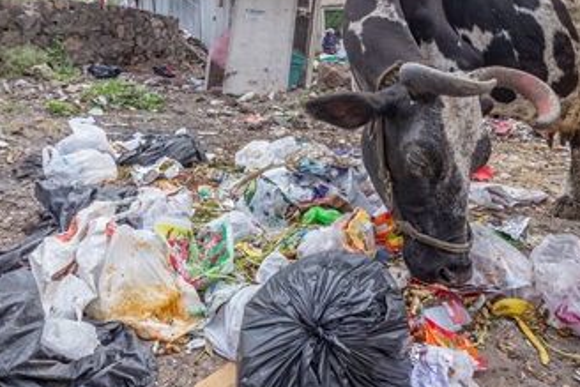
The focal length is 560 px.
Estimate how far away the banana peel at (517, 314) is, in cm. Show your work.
Edge pixels: (492, 303), (550, 361)
True size ≈ 39.8 cm
Size in pixels = √((550 - 492)² + (361 - 303)²) = 82 px
Distance from the camera = focal length · true size / size in pixels = 560 · 39.8 / 82 = 271.8 cm
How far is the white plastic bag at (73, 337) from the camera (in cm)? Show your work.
Edge pixels: (40, 340), (99, 340)
True size ≈ 23.5 cm
Size in pixels = 99 - 40 = 59 px
Distance from the camera = focal length · true size / size in pixels = 560 · 23.5 / 59 = 223.1 cm
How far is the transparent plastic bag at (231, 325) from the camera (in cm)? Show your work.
Edge pixels: (251, 284), (225, 359)
True size ≈ 34.9 cm
Size in pixels = √((251 - 225)² + (359 - 284)²) = 79 px
Distance from the camera = focal length · true size / size in pixels = 560 · 34.9 / 79 = 247.4 cm
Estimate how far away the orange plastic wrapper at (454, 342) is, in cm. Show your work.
Edge pixels: (422, 330), (485, 363)
True size ≈ 30.5 cm
Size in pixels = √((485 - 422)² + (363 - 330)²) = 71 px
Distance from the camera = focal length · true size / size in pixels = 560 · 30.5 / 71 = 240.6 cm
